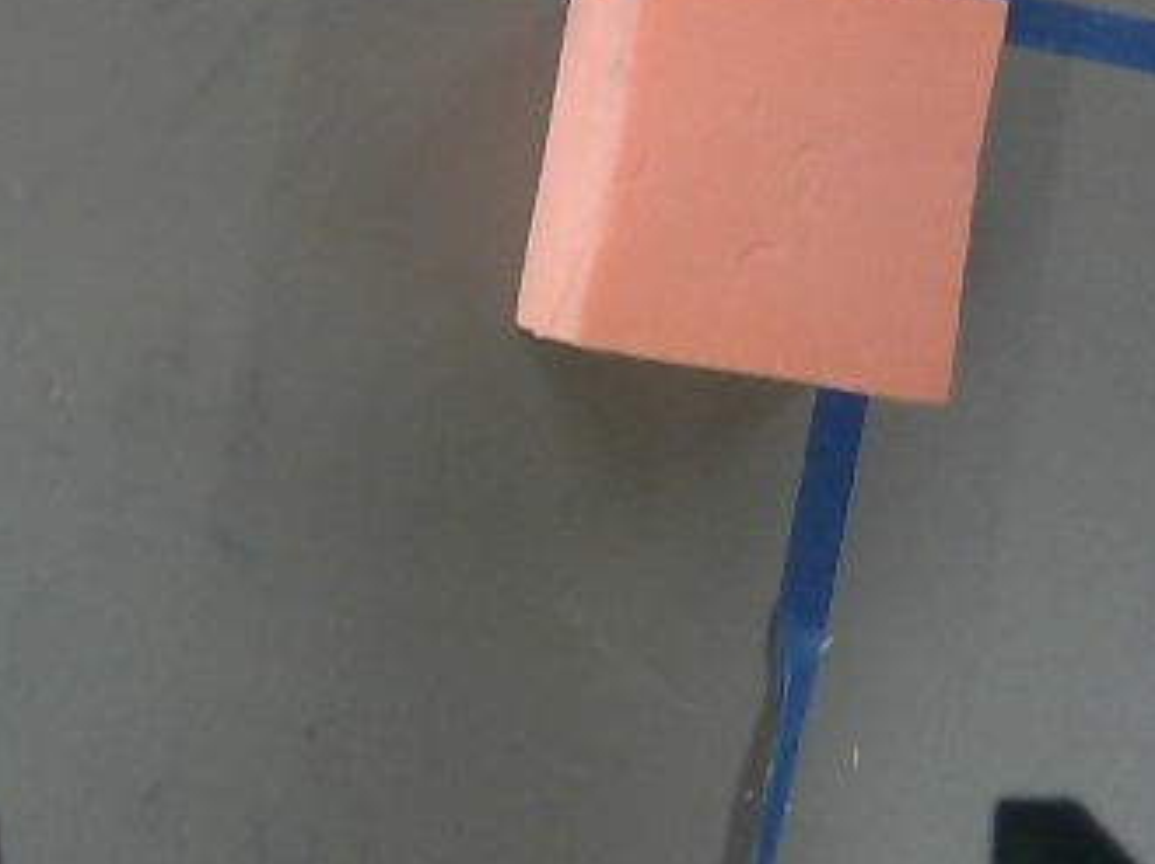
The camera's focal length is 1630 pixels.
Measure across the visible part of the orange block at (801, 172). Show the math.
Actual size ≈ 7.1 cm
Opposite edges: (550, 131), (971, 201)
Size in the image = √((971 − 550)² + (201 − 131)²) = 427 px
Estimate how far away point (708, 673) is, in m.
0.303
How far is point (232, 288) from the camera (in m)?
0.298
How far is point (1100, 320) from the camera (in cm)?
30.5
